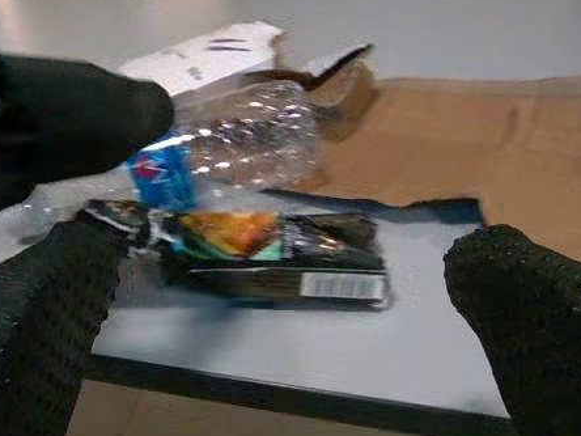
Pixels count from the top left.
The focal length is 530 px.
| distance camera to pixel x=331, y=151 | 29.3 centimetres |
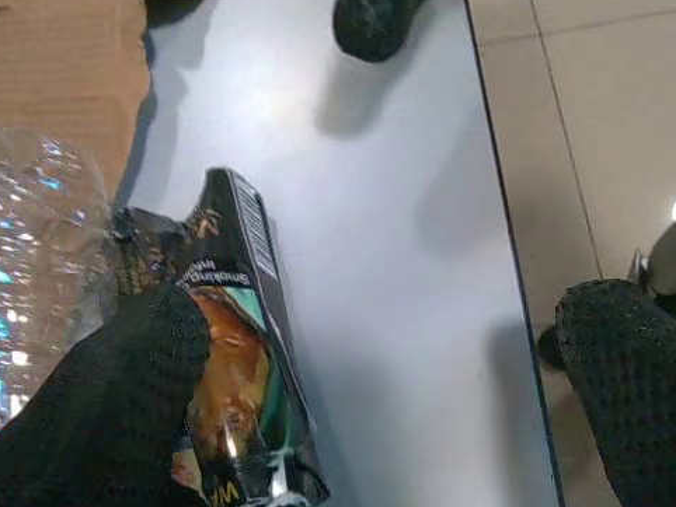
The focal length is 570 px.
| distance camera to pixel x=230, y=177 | 14.0 centimetres |
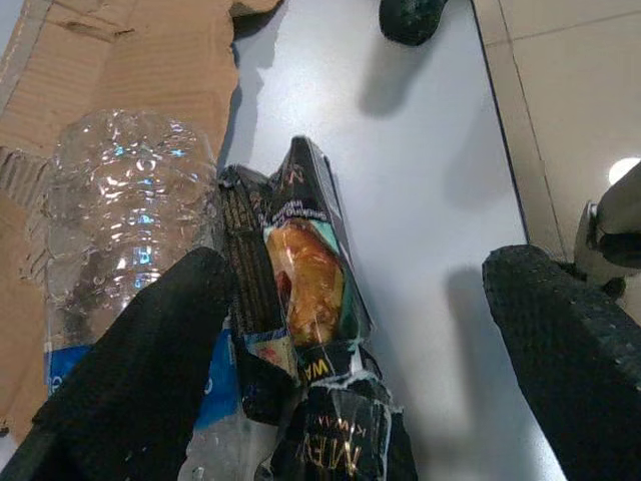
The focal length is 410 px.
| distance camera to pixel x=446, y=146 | 14.3 centimetres |
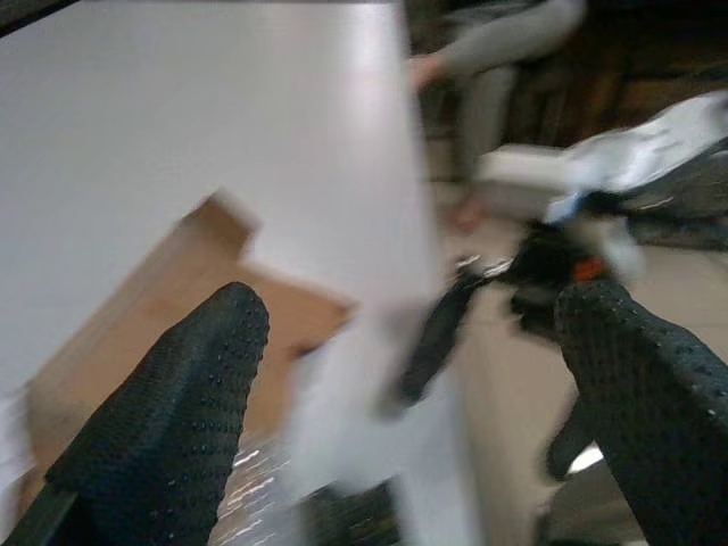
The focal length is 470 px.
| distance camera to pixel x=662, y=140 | 23.2 centimetres |
